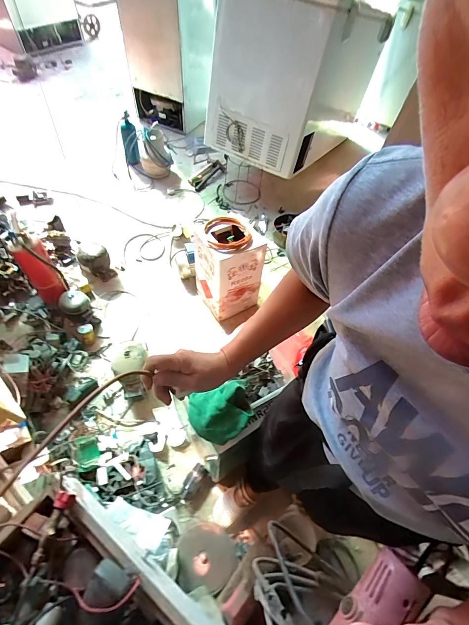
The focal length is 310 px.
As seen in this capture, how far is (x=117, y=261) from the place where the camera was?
174.8cm

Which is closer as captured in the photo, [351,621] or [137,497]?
[351,621]

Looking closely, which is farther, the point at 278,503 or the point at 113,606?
the point at 278,503

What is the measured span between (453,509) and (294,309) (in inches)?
11.90

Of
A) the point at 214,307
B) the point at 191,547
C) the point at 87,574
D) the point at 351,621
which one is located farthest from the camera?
the point at 214,307

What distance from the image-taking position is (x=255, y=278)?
1.528 m

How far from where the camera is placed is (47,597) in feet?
1.815

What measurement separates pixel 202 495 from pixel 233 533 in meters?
0.163

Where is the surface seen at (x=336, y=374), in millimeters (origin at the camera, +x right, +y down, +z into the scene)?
(106, 64, 328)

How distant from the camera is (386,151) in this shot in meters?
0.240

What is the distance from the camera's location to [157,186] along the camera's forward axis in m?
2.237

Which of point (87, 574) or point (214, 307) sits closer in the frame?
point (87, 574)

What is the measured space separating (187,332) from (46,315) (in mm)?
689

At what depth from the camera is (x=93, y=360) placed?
146.1 centimetres

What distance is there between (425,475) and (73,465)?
1181mm

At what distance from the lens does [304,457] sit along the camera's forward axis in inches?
20.89

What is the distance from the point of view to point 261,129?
6.148ft

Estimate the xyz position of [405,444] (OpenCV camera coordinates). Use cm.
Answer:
(14.2, 11.0, 26.1)

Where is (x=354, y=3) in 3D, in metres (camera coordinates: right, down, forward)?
(0.518, -1.335, 1.358)

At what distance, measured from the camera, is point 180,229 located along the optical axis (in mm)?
1951

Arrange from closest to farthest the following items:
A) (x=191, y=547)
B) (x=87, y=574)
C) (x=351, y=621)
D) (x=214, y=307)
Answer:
1. (x=351, y=621)
2. (x=87, y=574)
3. (x=191, y=547)
4. (x=214, y=307)

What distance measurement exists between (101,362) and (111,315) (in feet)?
0.845

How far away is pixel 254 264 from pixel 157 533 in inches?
42.01
